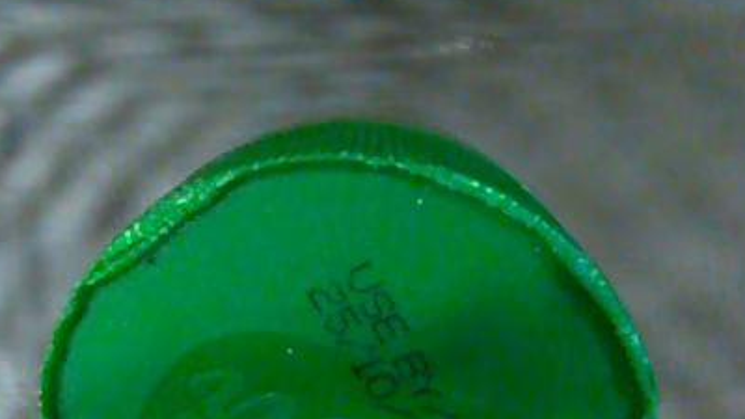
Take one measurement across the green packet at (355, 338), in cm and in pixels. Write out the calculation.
Actual size: about 6.2 cm
Edges: (53, 338), (639, 338)
Size in the image = 639 - 53 = 586 px
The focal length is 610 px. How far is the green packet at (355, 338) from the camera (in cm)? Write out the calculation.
Distance = focal length * actual size / size in the image = 610 * 6.2 / 586 = 6.5 cm
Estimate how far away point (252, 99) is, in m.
0.187
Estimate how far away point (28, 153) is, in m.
0.181
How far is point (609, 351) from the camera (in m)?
0.061
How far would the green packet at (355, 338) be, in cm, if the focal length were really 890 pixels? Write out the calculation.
Distance = focal length * actual size / size in the image = 890 * 6.2 / 586 = 9.4 cm
